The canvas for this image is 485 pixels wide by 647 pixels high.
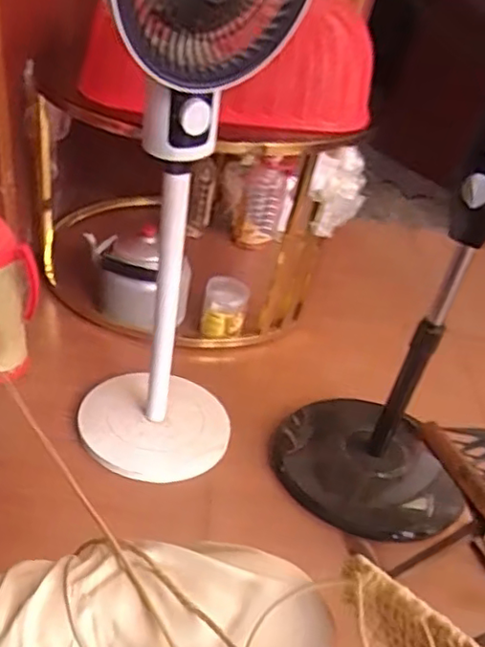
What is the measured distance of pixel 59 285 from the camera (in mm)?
1508

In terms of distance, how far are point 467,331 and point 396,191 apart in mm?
744

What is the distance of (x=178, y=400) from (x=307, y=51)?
0.658 metres

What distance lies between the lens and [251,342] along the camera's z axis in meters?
1.454

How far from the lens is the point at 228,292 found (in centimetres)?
143.8

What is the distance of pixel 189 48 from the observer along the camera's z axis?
775mm

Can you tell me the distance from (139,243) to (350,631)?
110.2 cm

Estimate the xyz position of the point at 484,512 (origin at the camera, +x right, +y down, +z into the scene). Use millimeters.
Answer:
(293, 239, 754)

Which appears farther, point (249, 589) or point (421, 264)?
point (421, 264)

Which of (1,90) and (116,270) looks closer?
(1,90)

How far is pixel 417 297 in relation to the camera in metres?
1.777

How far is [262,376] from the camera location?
1.411 metres

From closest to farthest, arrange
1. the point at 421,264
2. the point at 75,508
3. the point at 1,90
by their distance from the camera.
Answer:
1. the point at 75,508
2. the point at 1,90
3. the point at 421,264

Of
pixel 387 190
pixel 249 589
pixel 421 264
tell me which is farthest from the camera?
pixel 387 190

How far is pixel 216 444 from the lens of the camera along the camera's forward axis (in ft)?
3.701

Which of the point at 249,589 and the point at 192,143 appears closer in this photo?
the point at 249,589

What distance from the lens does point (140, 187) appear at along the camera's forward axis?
5.652 feet

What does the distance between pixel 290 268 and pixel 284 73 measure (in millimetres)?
495

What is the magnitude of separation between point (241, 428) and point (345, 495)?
0.278 meters

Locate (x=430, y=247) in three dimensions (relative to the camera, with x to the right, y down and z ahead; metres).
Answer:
(0.530, -0.183, 1.998)

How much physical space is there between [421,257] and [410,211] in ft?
1.533

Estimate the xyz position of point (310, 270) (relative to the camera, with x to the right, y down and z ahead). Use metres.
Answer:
(0.162, -0.113, 1.721)

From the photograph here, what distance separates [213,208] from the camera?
6.282 ft
